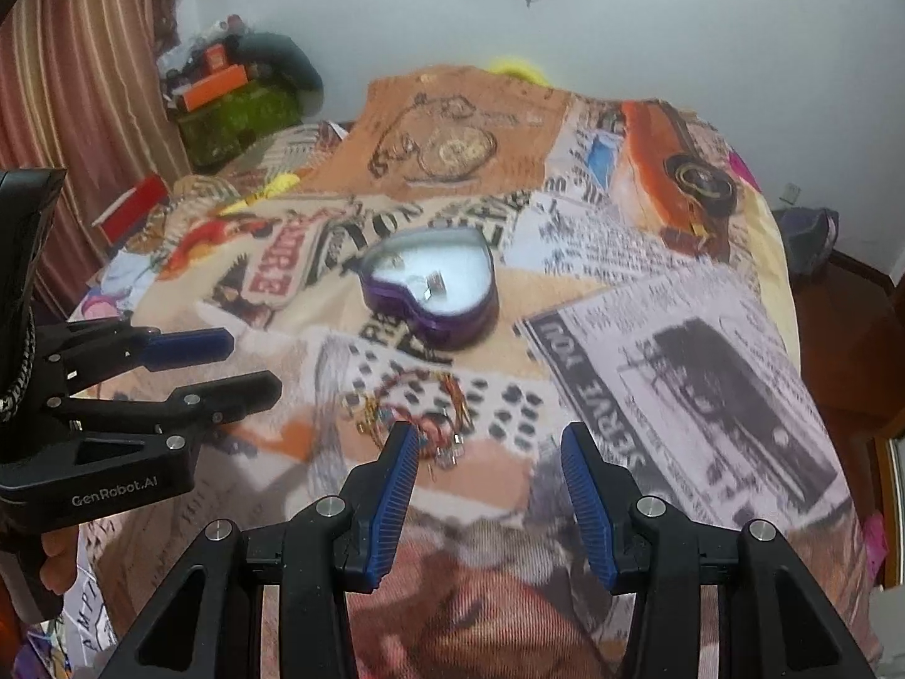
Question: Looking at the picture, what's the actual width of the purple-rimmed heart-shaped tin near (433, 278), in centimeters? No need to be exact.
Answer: About 9 cm

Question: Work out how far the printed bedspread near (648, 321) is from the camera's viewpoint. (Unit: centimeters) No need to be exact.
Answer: About 28 cm

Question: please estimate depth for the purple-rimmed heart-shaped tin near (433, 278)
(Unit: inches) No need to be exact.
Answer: About 10 in

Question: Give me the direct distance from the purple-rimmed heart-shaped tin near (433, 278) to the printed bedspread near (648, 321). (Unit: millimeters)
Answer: About 164 mm

